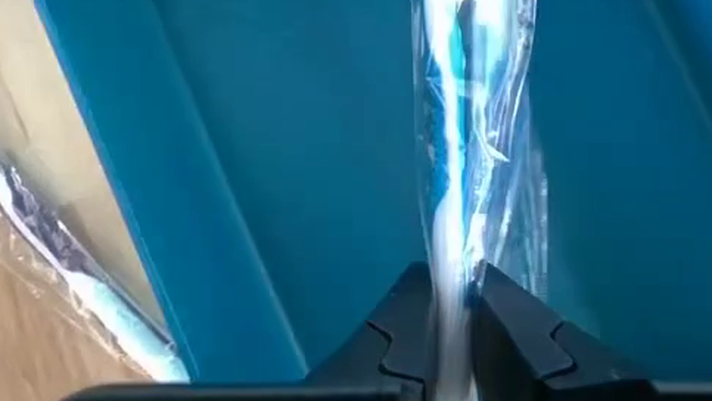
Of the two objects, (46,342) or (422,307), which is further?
(46,342)

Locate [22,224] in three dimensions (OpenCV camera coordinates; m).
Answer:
(-0.095, 0.007, 0.149)

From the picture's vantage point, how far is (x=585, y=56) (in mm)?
159

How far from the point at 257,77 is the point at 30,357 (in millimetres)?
104

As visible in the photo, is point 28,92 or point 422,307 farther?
point 28,92

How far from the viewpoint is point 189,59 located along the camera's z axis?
158 millimetres

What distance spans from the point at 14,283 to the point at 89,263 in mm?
20

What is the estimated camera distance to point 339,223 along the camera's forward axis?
0.498ft

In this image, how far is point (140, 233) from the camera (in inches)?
3.47

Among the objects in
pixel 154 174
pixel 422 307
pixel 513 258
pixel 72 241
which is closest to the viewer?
pixel 422 307

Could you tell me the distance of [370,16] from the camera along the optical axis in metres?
0.161

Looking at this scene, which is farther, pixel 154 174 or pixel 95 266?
pixel 95 266

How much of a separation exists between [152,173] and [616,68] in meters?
0.149

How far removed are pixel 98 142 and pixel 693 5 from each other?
0.611 ft

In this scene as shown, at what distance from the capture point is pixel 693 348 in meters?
0.145

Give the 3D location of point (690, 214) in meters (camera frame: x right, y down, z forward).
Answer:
(0.114, 0.005, 0.151)

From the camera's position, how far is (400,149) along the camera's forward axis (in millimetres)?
154

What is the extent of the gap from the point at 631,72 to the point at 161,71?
0.507 feet

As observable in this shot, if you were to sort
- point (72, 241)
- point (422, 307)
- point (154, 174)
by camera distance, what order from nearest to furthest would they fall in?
point (422, 307), point (154, 174), point (72, 241)

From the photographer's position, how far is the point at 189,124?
15.1cm

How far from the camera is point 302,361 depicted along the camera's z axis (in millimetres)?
146

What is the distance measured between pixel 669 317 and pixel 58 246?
0.624 feet

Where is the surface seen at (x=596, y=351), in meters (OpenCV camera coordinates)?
(0.033, 0.021, 0.062)
